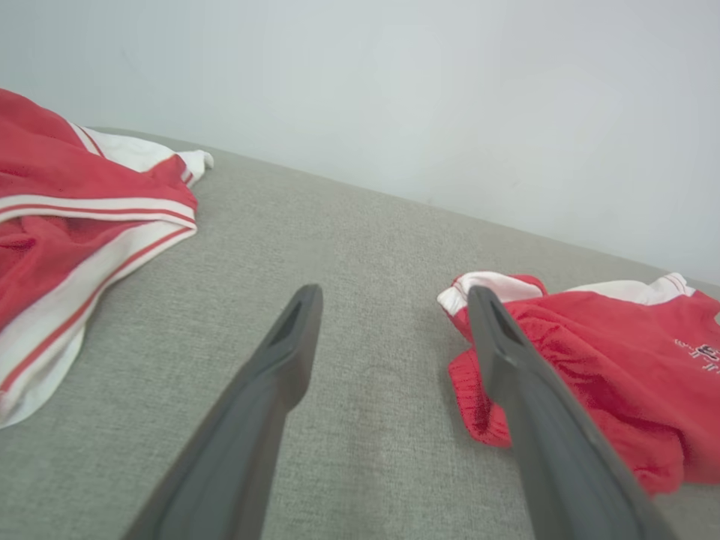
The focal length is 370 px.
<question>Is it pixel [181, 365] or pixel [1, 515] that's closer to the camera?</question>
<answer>Pixel [1, 515].</answer>
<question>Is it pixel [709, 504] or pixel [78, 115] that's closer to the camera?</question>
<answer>Pixel [709, 504].</answer>
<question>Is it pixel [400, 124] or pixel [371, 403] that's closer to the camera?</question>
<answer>Pixel [371, 403].</answer>
